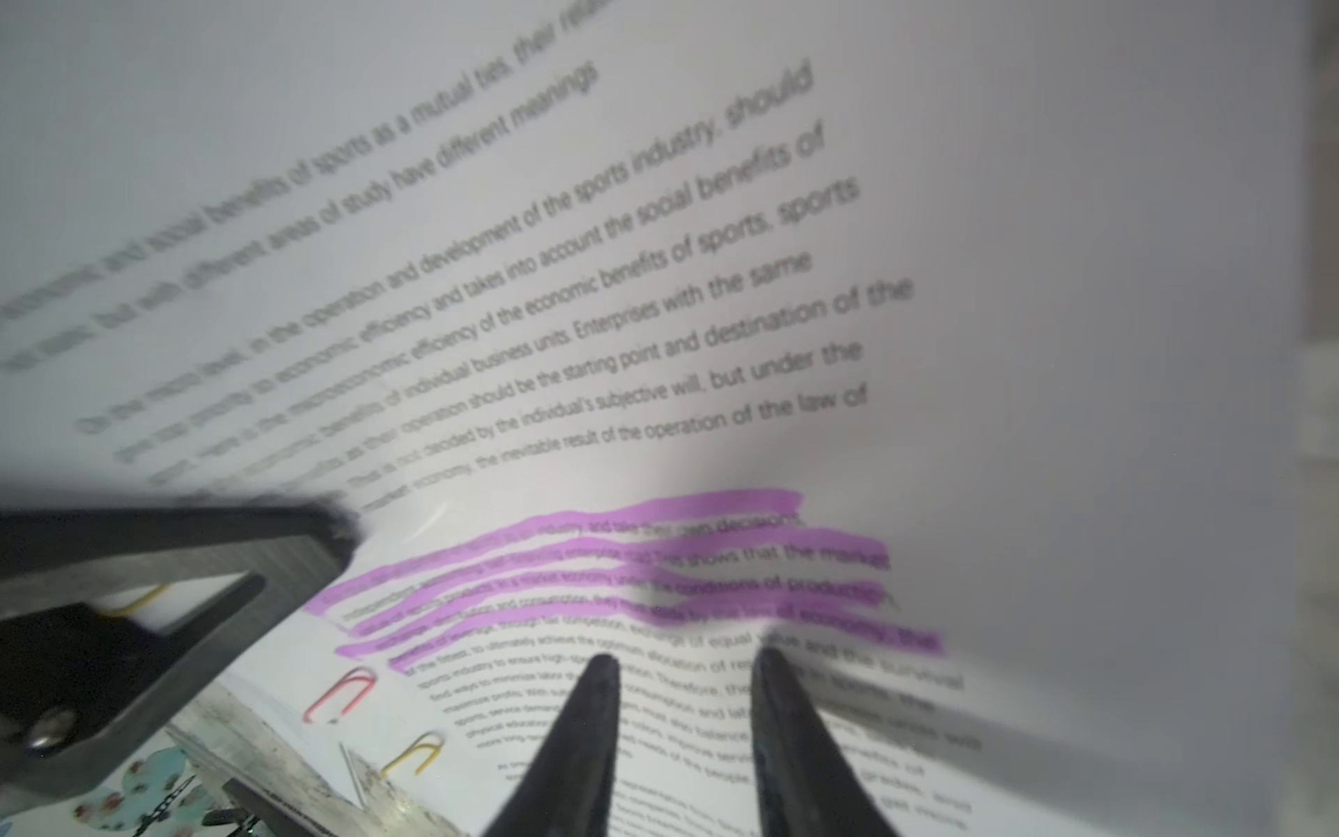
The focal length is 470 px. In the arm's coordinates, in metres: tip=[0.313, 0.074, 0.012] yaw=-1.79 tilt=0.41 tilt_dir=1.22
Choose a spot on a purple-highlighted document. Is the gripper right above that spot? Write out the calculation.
Purple-highlighted document: pixel (724, 326)
Going straight down, the gripper lands at: (689, 654)
Error right in the image: about 0.006 m
Error up in the image: about 0.069 m
Image right, in the arm's axes = (cos(yaw), sin(yaw)) = (cos(-1.79), sin(-1.79)) = (-0.217, -0.976)
Image up, in the arm's axes = (-sin(yaw), cos(yaw)) = (0.976, -0.217)
Move = error right * image right + error up * image up = 0.006 * (-0.217, -0.976) + 0.069 * (0.976, -0.217) = (0.066, -0.021) m
Target = tip + move = (0.313, 0.074) + (0.066, -0.021) = (0.379, 0.053) m
Length of the move = sqrt(0.066^2 + (-0.021)^2) = 0.069 m
Lined up (within 0.02 m)? 0.069 >= 0.02, so no
